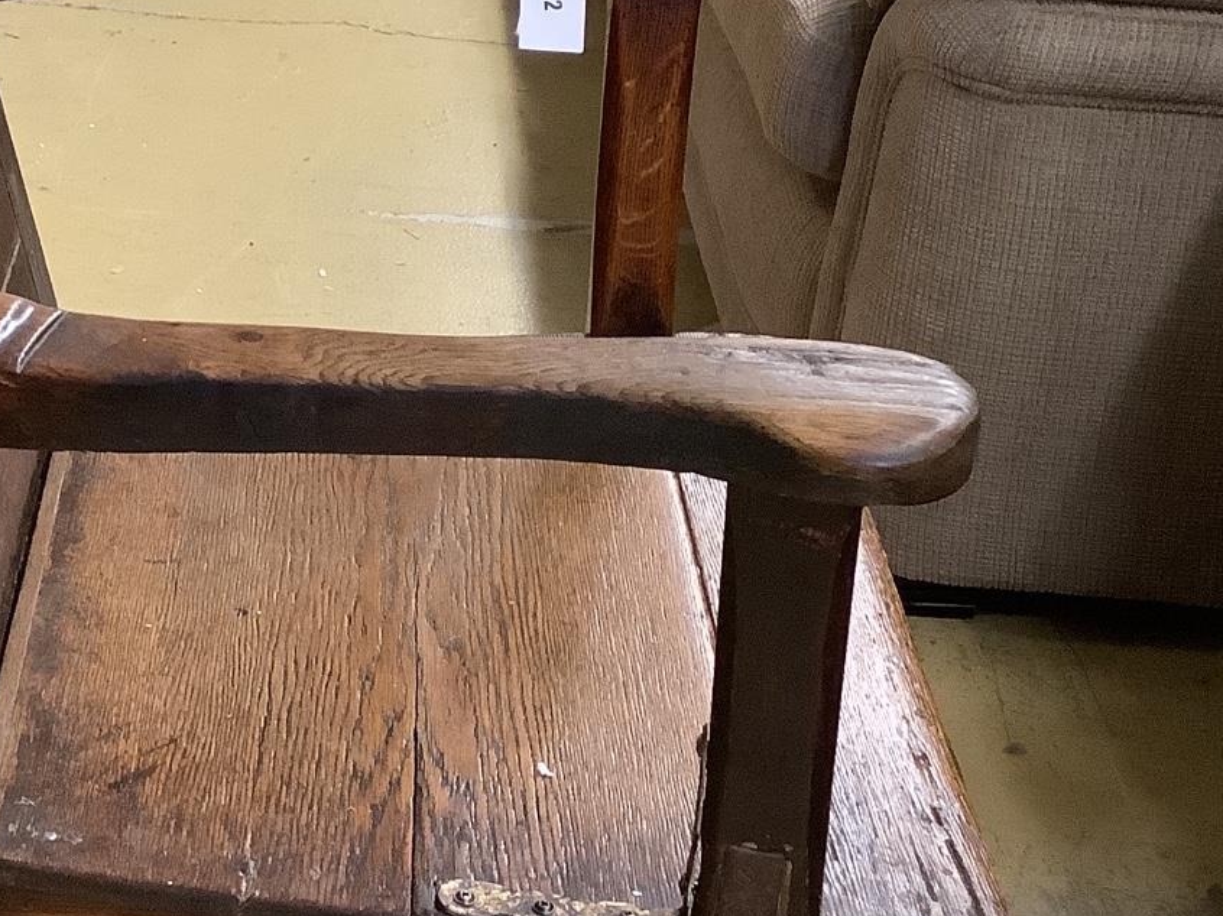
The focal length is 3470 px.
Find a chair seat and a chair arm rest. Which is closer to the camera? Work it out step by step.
Chair seat: at (437, 714), depth ≈ 149.3 cm
Chair arm rest: at (352, 383), depth ≈ 126.6 cm
Depths: 126.6 < 149.3
Closer: chair arm rest
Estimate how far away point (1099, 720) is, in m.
2.153
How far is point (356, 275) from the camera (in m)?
2.690
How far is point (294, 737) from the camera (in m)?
1.478
